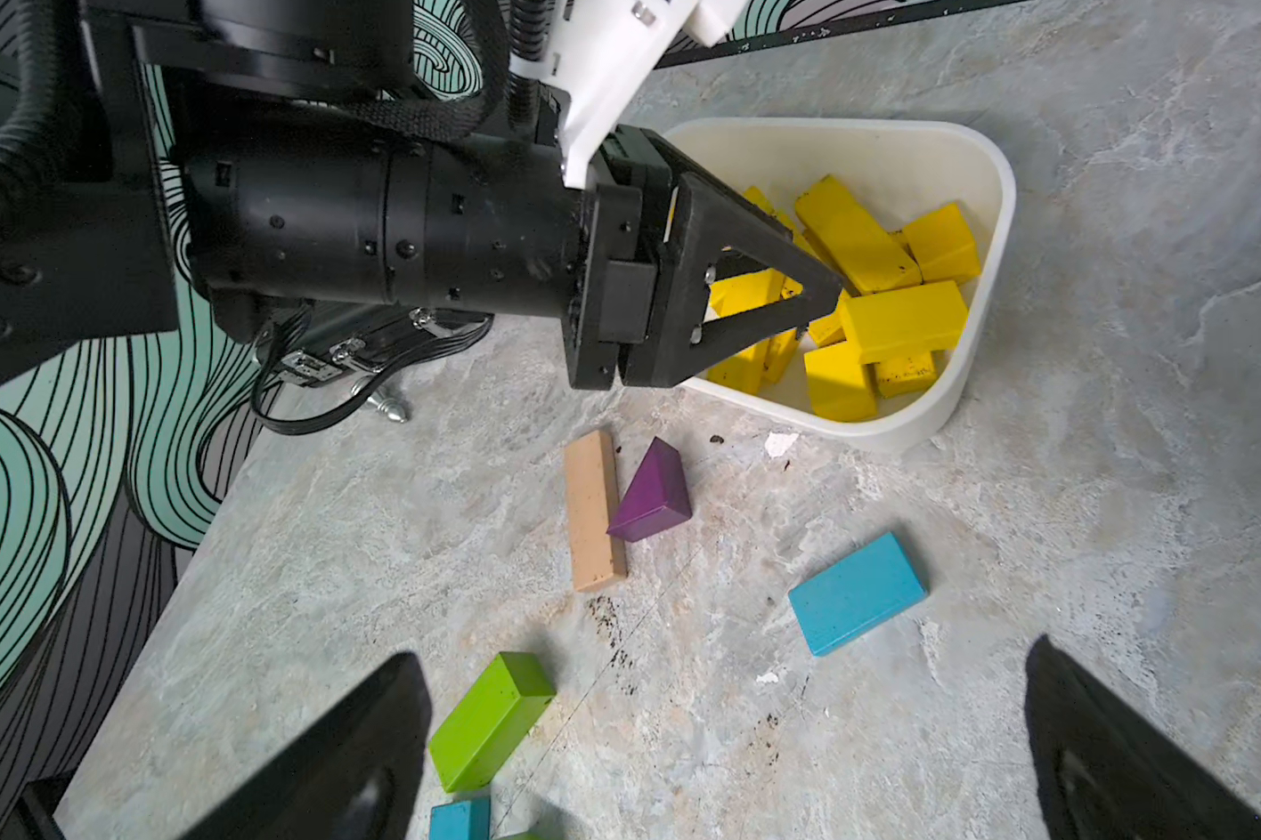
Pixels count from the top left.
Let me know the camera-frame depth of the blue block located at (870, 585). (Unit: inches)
Around 11.0 in
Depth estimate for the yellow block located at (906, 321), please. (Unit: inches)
Around 12.2 in
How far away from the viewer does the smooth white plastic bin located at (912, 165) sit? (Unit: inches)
Around 13.2 in
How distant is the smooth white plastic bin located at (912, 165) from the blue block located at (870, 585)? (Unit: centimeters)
Around 20.9 cm
